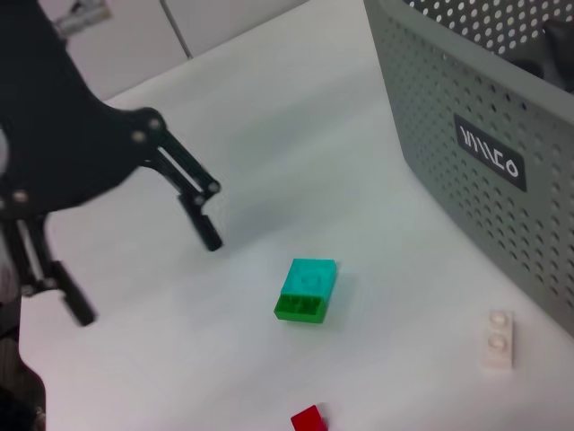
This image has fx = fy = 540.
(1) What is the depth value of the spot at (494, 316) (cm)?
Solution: around 31.6 cm
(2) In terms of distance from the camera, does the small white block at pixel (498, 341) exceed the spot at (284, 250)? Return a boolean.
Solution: false
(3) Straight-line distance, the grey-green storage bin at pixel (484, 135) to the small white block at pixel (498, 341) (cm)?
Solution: around 11.6 cm
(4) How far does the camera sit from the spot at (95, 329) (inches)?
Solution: around 17.1 in
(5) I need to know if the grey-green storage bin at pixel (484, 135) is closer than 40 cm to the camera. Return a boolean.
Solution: true
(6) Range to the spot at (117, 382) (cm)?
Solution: around 38.8 cm
